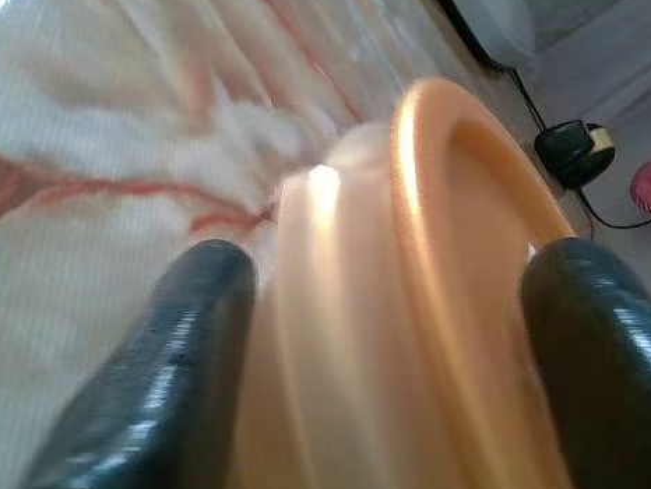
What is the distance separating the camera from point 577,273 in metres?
0.087

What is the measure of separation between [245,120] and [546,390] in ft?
0.395

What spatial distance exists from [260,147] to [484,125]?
0.071m

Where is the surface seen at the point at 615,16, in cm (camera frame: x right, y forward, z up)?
(41.6, 79.2, 32.8)

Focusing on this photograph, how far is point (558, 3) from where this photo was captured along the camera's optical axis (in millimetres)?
897

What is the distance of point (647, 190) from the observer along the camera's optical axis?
717mm

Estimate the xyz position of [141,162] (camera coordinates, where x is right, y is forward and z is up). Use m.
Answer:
(-0.042, 0.133, 0.019)

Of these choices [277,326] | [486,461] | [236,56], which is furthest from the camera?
[236,56]

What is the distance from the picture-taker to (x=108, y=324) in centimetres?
10.6

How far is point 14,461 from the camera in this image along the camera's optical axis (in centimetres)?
8.3

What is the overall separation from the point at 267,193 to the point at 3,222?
3.00 inches

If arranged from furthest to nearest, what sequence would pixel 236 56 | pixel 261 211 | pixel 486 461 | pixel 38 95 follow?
pixel 236 56, pixel 261 211, pixel 38 95, pixel 486 461

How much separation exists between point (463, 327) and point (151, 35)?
12.6 centimetres

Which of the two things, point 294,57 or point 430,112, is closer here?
point 430,112

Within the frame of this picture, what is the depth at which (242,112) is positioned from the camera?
175 millimetres

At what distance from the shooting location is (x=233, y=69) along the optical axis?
0.183 meters

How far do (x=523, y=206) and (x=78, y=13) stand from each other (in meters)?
0.124

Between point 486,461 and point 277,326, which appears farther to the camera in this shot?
point 277,326

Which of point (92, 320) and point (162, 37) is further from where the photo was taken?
point (162, 37)

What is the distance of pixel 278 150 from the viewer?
181 millimetres

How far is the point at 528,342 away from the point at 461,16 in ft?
1.607

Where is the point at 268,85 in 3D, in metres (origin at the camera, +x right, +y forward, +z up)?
(-0.019, 0.196, 0.055)

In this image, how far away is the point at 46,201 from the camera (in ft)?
0.360
